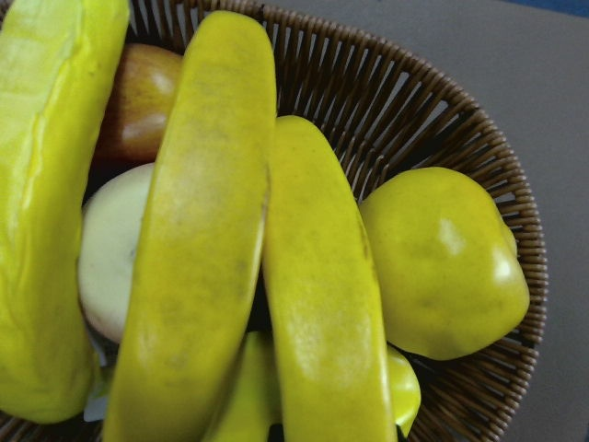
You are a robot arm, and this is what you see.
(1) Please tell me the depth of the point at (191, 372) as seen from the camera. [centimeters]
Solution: 9.7 cm.
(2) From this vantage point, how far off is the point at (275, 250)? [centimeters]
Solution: 10.7 cm.
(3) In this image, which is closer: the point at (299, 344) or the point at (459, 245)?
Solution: The point at (299, 344).
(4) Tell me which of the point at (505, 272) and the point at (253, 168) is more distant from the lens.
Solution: The point at (505, 272).
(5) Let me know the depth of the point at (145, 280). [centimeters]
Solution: 9.9 cm.
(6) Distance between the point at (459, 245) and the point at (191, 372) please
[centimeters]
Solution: 9.8 cm.
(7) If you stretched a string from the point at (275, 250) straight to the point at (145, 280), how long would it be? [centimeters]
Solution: 3.1 cm.
